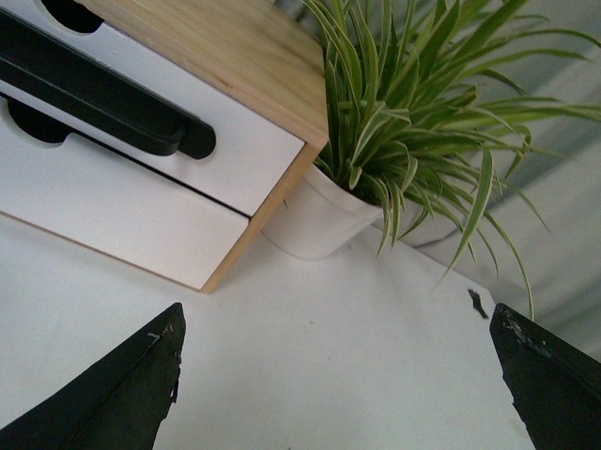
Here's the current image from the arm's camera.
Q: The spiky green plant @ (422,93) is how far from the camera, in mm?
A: ~375mm
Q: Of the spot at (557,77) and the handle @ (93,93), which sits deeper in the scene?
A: The spot at (557,77)
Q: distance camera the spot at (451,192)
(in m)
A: ~0.444m
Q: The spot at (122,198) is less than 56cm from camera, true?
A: Yes
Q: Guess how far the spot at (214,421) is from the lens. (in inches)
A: ~11.9in
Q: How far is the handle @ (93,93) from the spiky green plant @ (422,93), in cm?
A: ~29.6cm
